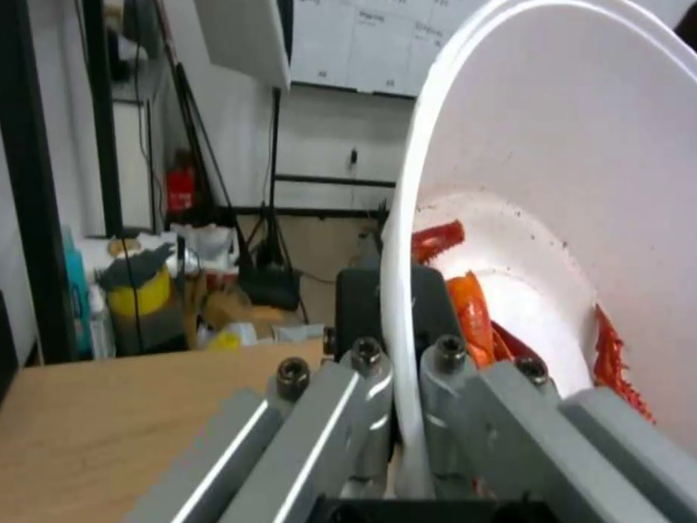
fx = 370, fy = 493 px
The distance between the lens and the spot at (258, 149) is 2.649 m.
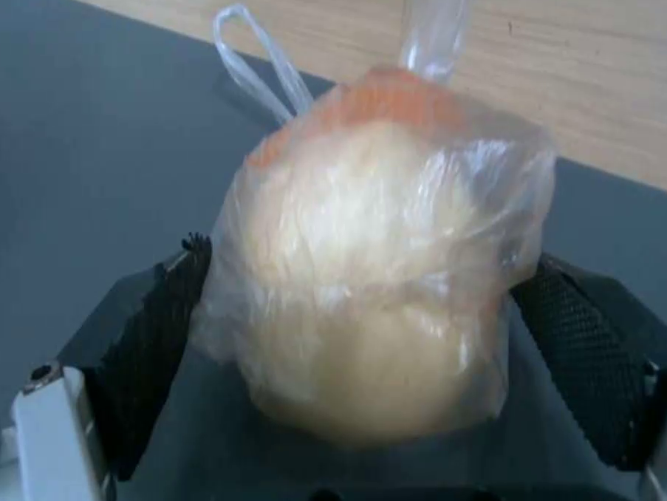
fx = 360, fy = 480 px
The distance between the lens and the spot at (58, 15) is 0.233 m.
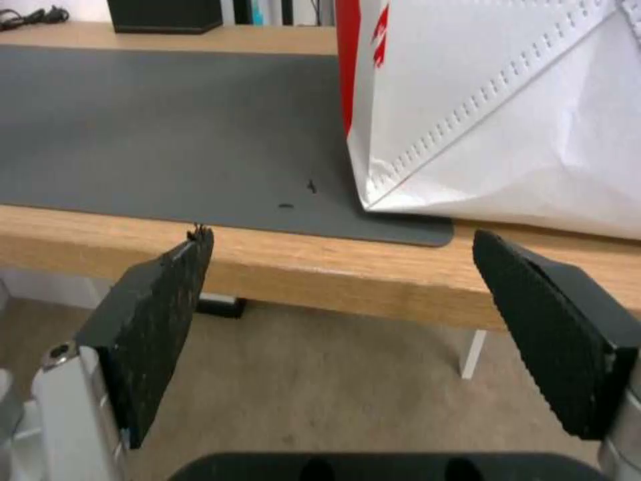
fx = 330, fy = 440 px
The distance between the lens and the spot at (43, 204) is 0.240 m.
